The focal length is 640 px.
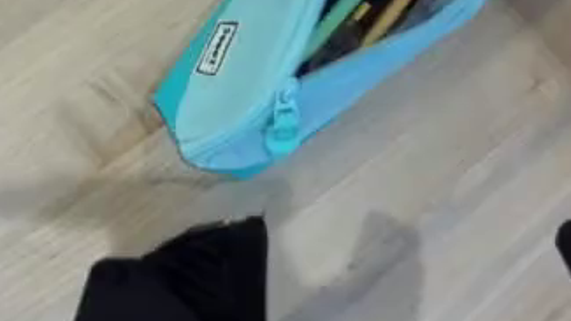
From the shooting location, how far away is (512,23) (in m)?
0.45

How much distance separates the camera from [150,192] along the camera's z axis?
380mm

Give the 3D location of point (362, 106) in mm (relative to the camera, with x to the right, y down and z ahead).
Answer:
(50, -35, 416)

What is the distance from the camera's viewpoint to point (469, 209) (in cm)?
42.4

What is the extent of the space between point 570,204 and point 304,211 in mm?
186

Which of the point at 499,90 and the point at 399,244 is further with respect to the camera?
the point at 499,90

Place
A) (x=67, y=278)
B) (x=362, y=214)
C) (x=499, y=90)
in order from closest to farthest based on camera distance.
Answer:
(x=67, y=278), (x=362, y=214), (x=499, y=90)

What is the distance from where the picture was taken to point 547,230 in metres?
0.43

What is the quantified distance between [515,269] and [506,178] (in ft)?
0.20

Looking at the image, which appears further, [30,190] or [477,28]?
[477,28]

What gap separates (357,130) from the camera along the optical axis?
0.41 meters

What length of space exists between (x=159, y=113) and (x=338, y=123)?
113 millimetres

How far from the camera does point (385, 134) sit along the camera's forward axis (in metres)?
0.42

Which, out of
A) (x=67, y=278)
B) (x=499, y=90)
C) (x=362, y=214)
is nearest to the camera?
(x=67, y=278)

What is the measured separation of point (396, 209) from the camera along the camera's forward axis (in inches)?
16.24

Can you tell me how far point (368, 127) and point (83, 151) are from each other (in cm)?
17.7

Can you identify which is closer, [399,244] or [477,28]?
[399,244]

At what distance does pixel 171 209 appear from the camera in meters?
0.38

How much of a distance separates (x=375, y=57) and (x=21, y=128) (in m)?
0.20

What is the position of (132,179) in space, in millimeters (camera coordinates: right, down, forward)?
(-91, 12, 378)

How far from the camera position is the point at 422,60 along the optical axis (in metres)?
0.43

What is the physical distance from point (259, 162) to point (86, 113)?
0.350 feet

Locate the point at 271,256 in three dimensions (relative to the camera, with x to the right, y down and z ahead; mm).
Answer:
(-9, 59, 390)
